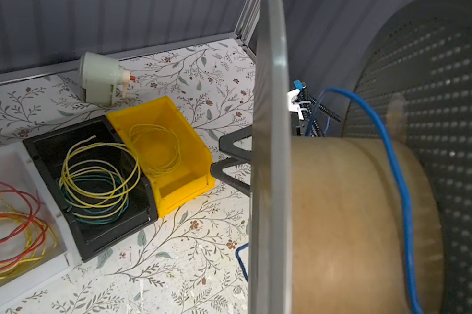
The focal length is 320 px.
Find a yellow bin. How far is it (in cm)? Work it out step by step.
Position in the image: (188, 181)
Edges: (142, 104), (192, 198)
Apparent span = √((192 - 142)² + (198 - 104)²) = 106 px
True span ≈ 18.5 cm
Distance = focal length · true span / apparent span = 320 · 18.5 / 106 = 55.8 cm
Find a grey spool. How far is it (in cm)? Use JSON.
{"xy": [454, 41], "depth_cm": 11.4}
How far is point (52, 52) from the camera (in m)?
0.648
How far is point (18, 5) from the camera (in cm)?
54.3
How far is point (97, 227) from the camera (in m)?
0.498
